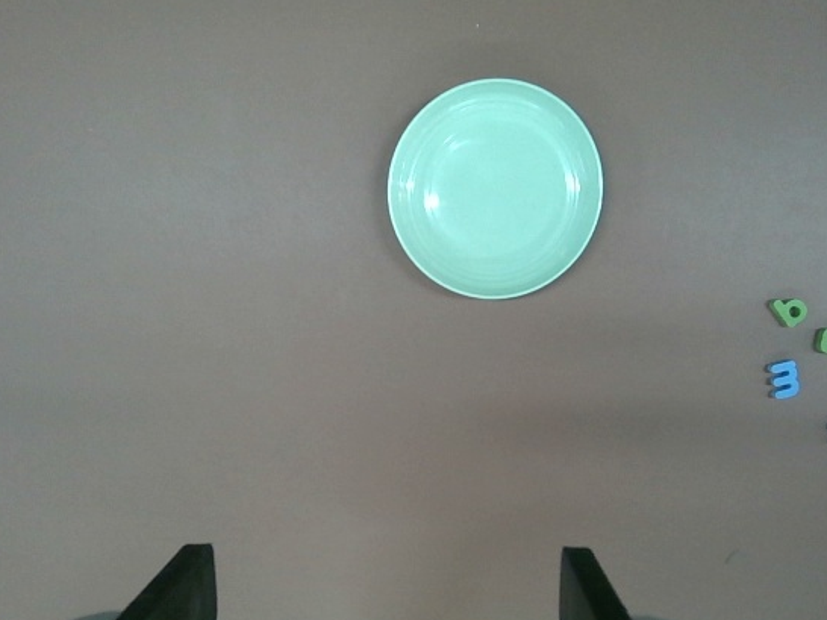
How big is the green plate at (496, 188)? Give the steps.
True span ≈ 20.1 cm
Opposite edges: (496, 79), (496, 299)
Span in the image = 299 - 79 = 220 px
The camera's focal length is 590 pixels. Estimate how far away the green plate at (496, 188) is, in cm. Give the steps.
Distance = focal length · true span / span in the image = 590 · 20.1 / 220 = 53.9 cm
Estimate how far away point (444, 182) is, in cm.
56.6
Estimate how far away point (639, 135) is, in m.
0.557
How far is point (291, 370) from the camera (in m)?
0.608
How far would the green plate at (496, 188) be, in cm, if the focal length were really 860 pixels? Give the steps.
Distance = focal length · true span / span in the image = 860 · 20.1 / 220 = 78.6 cm
